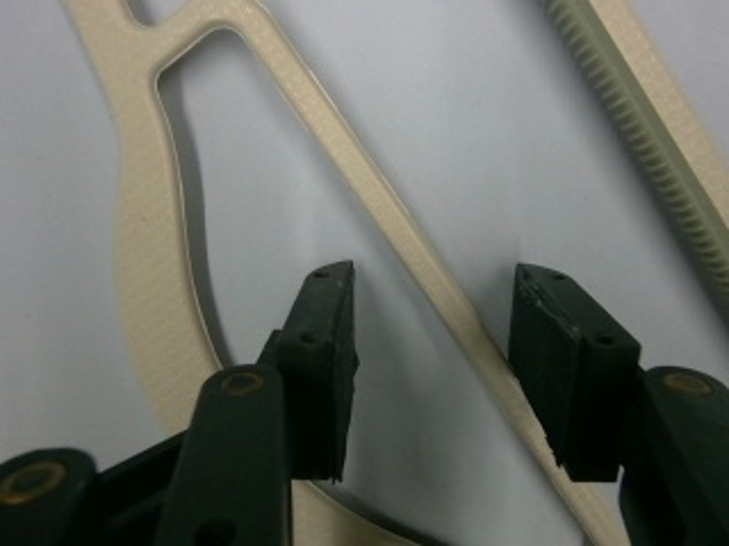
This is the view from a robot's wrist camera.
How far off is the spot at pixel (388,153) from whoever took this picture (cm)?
10.2 centimetres.
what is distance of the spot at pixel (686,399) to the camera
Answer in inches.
2.3 inches.
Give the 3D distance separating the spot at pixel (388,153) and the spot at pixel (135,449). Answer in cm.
8.4 centimetres.
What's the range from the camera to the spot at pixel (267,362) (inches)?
2.8 inches.
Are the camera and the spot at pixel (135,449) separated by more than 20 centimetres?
No.
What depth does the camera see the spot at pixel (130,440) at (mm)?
111 millimetres.
